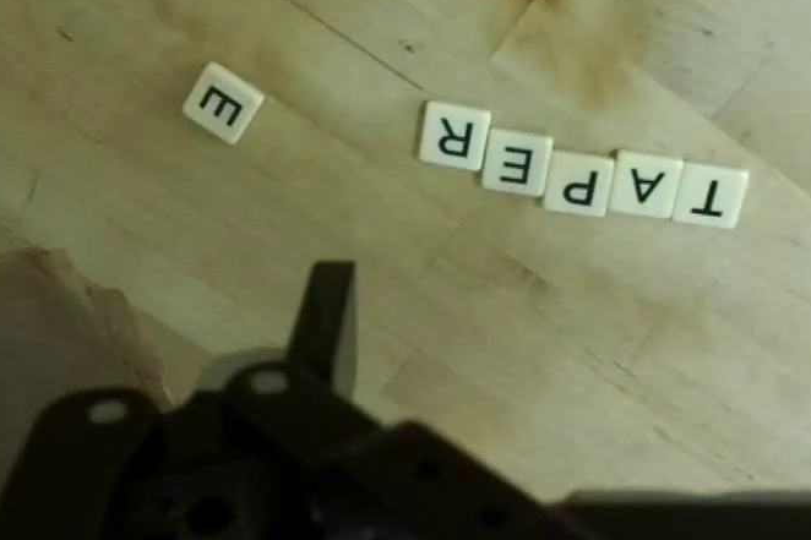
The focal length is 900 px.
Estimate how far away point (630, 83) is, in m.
0.252
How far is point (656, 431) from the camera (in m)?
0.301
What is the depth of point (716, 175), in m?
0.259
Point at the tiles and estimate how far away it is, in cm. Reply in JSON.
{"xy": [577, 185], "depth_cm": 26.5}
